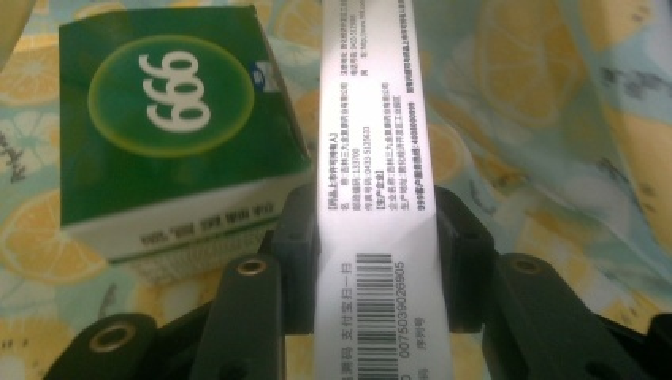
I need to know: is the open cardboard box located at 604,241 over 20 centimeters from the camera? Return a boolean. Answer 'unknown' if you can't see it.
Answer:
unknown
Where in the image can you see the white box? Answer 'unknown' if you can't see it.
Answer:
368,159
